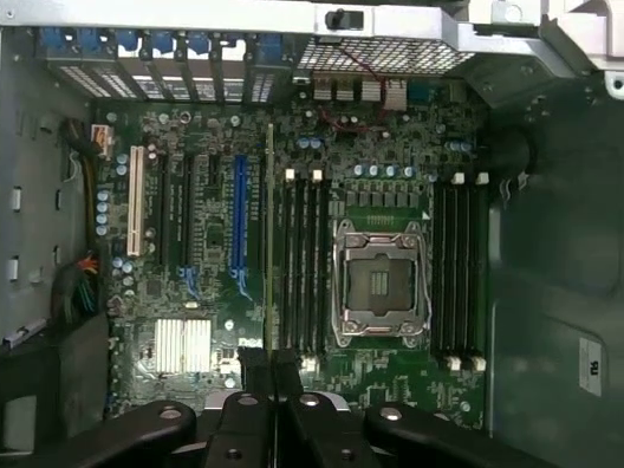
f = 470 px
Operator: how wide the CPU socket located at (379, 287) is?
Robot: 0.078 m.
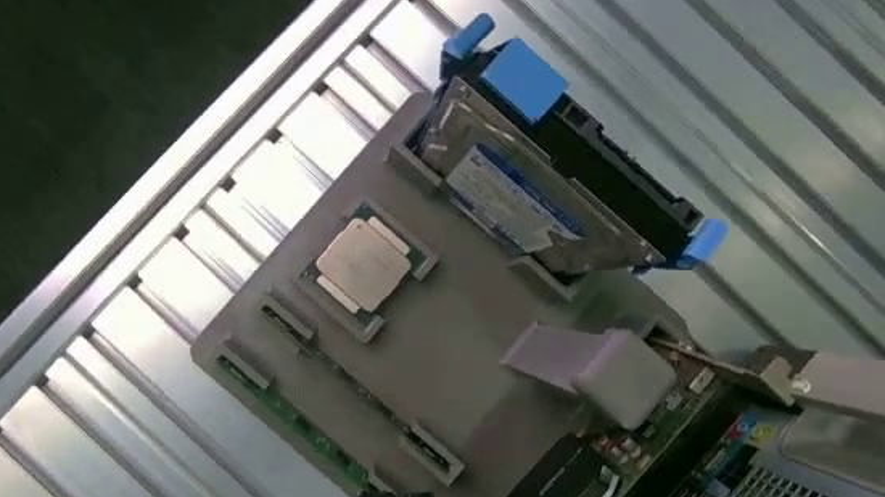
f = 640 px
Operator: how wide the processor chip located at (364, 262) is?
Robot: 0.042 m.
